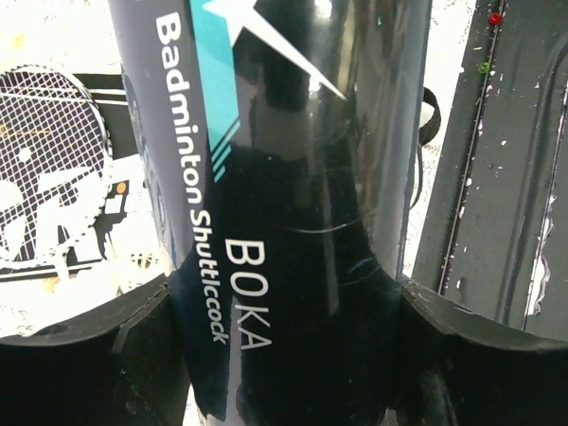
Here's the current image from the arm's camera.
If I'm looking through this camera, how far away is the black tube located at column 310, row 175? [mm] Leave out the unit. 67
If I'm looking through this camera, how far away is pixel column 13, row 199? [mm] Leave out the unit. 404
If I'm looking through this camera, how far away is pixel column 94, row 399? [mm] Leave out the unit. 64
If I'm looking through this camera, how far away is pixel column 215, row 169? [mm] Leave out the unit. 69
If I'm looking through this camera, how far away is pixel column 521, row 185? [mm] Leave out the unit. 288
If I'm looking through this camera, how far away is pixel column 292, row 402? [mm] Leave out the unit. 85
